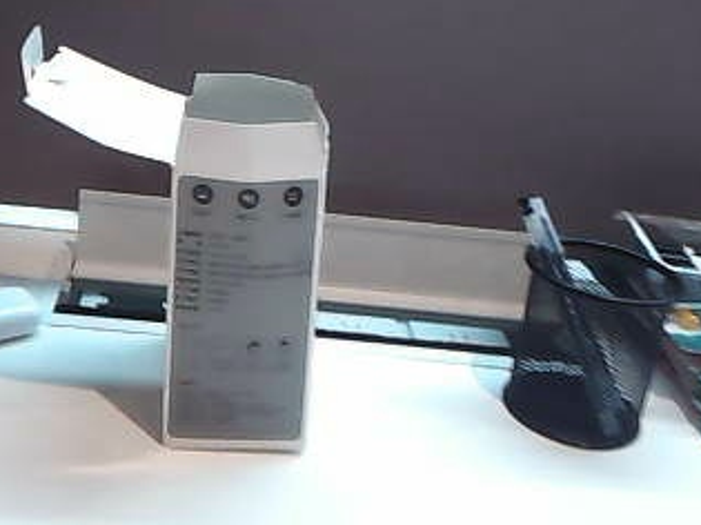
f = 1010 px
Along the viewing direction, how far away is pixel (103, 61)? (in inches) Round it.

29 in

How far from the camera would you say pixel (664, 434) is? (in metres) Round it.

0.66 m

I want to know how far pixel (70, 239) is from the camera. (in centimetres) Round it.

77 cm

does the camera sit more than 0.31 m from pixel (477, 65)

yes

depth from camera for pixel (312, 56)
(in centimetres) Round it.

74 cm

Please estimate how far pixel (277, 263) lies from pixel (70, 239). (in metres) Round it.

0.30 m

